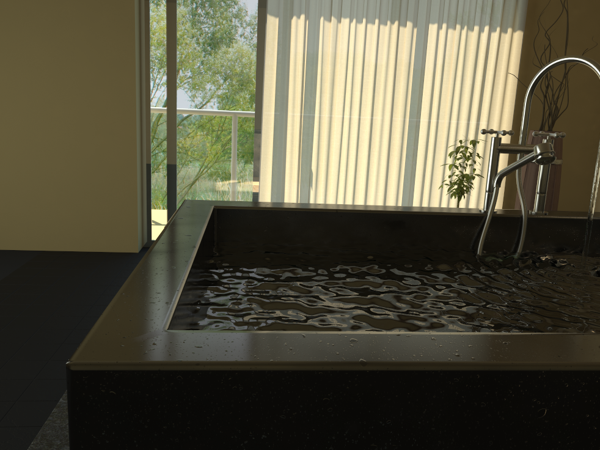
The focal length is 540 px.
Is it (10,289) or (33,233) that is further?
(33,233)

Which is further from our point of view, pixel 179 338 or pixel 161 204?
pixel 161 204

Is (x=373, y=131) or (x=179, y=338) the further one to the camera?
(x=373, y=131)

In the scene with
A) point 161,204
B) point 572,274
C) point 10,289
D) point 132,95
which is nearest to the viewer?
point 572,274

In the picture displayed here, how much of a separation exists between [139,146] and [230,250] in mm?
2478

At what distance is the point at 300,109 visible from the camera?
3.64 meters

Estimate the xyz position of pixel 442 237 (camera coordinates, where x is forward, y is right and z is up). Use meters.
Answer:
(1.62, 0.42, -0.04)

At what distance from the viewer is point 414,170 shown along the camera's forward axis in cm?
379

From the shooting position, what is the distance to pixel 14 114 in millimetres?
3527

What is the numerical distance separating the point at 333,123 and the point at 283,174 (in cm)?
49

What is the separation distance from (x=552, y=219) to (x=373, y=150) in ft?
7.11

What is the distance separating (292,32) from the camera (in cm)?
353

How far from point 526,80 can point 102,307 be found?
312 centimetres

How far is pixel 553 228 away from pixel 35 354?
79.1 inches

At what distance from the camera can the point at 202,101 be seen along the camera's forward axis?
12.4 ft

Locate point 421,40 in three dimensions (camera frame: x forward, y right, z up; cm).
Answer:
(363, 82, 124)

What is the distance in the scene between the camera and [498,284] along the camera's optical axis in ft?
4.31

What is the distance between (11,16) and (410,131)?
269 centimetres

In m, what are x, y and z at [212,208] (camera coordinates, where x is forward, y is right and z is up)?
(1.50, -0.24, 0.04)

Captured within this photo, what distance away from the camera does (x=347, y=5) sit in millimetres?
3532

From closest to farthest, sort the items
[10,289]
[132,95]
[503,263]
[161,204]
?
1. [503,263]
2. [10,289]
3. [132,95]
4. [161,204]

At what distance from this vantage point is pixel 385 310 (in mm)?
1101

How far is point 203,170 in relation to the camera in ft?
12.7
